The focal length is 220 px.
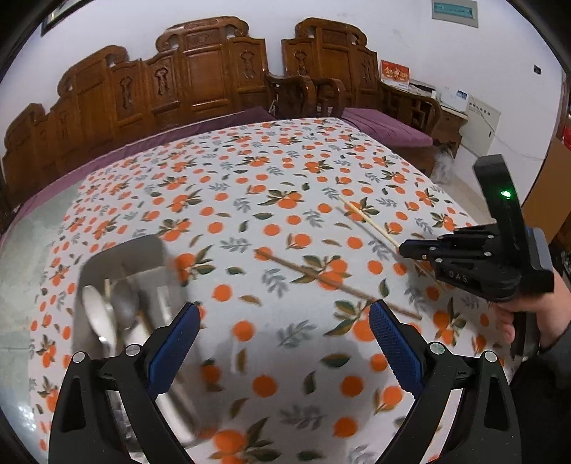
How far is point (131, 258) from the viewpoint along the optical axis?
211mm

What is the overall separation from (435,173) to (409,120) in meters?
0.523

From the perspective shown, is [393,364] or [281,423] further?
[281,423]

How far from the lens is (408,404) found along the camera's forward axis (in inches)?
5.43

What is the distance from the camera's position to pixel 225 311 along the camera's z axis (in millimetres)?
209

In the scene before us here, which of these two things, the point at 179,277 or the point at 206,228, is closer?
the point at 179,277

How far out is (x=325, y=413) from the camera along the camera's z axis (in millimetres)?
142

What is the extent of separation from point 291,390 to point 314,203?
0.823ft

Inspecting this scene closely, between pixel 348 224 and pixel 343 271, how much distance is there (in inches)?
3.19

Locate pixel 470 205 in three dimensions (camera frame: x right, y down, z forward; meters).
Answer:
(1.405, -0.282, 1.200)

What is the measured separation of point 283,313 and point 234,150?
39.0cm

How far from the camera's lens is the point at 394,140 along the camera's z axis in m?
0.829

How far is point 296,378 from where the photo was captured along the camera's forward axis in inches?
6.53

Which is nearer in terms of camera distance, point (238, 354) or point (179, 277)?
point (238, 354)

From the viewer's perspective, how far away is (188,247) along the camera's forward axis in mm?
264

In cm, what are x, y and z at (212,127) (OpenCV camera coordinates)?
(-34.0, -54.2, 89.3)

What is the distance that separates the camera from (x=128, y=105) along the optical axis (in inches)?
31.27

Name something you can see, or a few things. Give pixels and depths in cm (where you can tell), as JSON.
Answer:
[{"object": "brown chopstick", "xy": [321, 278], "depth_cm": 23.6}, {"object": "white spoon", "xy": [95, 314]}, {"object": "metal tray", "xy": [107, 257], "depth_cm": 19.3}, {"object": "pale chopstick", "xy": [364, 217], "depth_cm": 29.8}]
